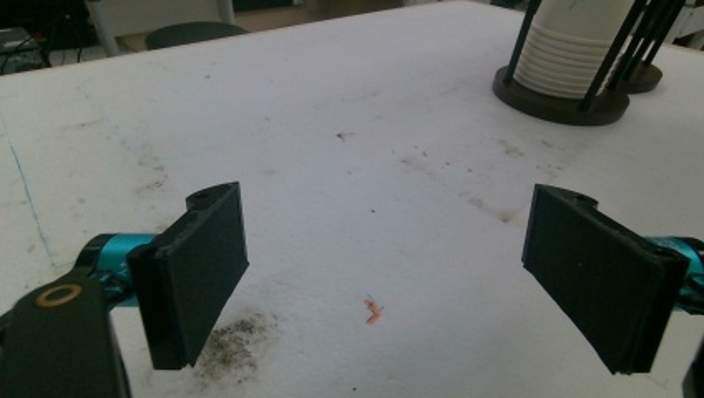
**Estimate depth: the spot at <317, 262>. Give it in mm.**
162

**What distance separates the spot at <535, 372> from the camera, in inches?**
5.0

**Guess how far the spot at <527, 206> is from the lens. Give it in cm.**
20.0

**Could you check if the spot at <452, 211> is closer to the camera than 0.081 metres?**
No.

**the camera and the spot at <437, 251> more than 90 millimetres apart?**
Yes.

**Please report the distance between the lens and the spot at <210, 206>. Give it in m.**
0.086

